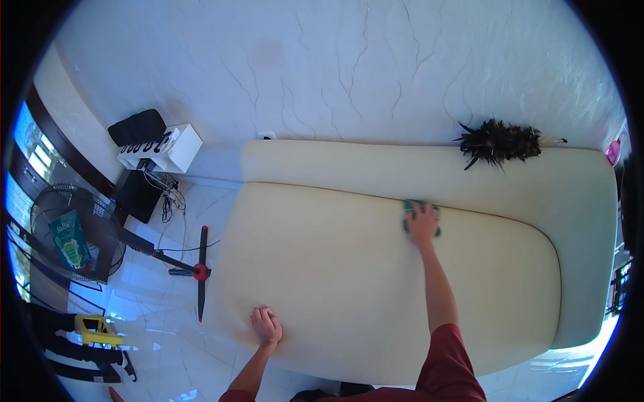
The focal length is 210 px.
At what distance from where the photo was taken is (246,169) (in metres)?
0.834

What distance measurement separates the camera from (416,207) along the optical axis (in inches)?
24.48

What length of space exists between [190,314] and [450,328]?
130.9cm

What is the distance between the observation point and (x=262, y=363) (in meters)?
0.428

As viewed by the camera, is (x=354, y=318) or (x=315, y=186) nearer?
(x=354, y=318)

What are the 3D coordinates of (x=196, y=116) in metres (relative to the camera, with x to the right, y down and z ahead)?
(-0.571, -0.405, 0.741)

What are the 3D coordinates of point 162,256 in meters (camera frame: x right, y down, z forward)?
(-0.747, 0.238, 0.722)

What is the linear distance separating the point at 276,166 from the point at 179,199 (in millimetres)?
986

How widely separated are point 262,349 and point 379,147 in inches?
30.35

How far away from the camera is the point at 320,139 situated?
76.8 centimetres

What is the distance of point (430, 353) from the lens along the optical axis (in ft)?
0.879

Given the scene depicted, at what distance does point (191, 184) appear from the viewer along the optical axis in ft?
4.366

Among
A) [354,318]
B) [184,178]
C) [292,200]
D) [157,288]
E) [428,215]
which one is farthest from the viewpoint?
[184,178]

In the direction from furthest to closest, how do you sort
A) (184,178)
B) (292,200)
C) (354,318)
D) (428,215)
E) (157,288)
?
(184,178) → (157,288) → (292,200) → (428,215) → (354,318)

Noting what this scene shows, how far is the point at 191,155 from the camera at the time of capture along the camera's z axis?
0.840m

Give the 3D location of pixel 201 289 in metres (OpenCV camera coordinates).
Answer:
(-0.695, 0.484, 0.966)

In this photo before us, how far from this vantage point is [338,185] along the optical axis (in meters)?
0.772

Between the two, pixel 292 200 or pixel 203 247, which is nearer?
pixel 292 200

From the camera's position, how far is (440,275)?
42.5 cm

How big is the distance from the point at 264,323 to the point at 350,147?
2.202 feet

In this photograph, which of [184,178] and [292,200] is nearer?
[292,200]

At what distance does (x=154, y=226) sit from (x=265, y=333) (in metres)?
1.380

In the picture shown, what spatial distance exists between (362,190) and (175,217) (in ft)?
4.337
